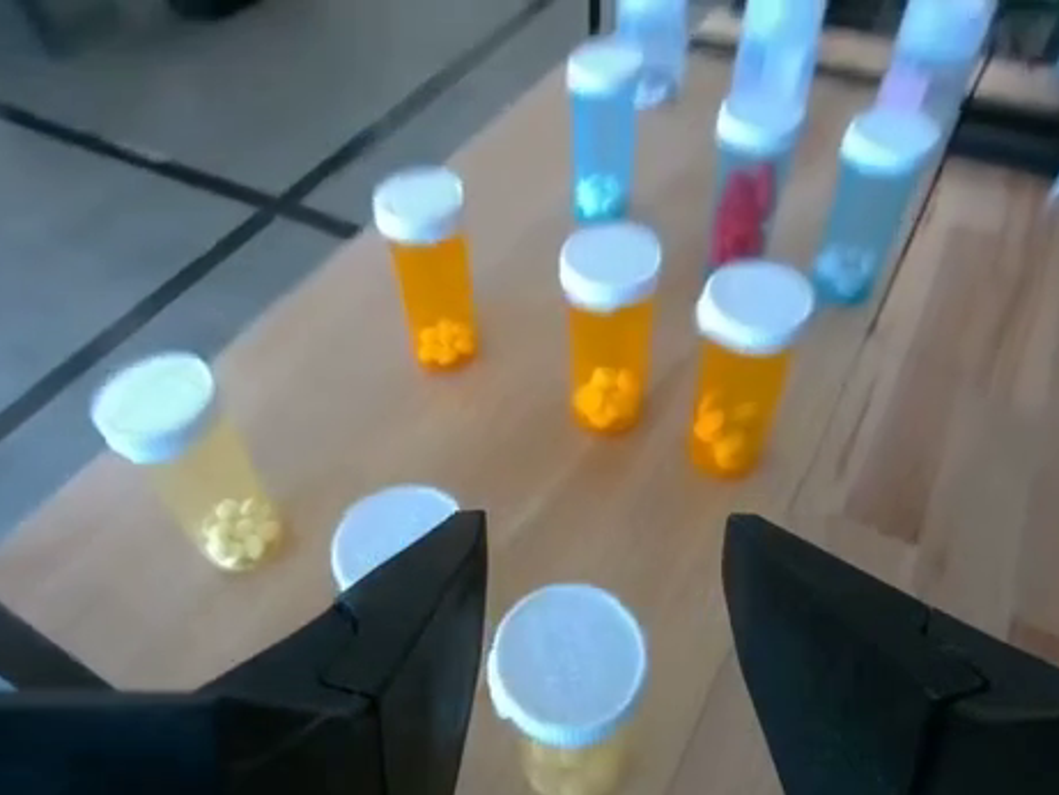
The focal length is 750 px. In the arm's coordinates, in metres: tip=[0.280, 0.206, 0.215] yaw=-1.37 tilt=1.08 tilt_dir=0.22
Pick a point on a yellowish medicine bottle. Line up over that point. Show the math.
Yellowish medicine bottle: at (754, 309)
Spot straight below the gripper: (617, 668)
Error right in the picture: about 0.040 m
Error up in the picture: about 0.085 m
Picture right, in the arm's axes = (cos(yaw), sin(yaw)) = (cos(-1.37), sin(-1.37)) = (0.199, -0.980)
Picture up, in the arm's axes = (-sin(yaw), cos(yaw)) = (0.980, 0.199)
Move = error right * picture right + error up * picture up = 0.040 * (0.199, -0.980) + 0.085 * (0.980, 0.199) = (0.091, -0.022) m
Target = tip + move = (0.280, 0.206) + (0.091, -0.022) = (0.371, 0.184) m
Distance to move = sqrt(0.091^2 + (-0.022)^2) = 0.094 m
Lined up already (within 0.02 m)? 0.094 >= 0.02, so no
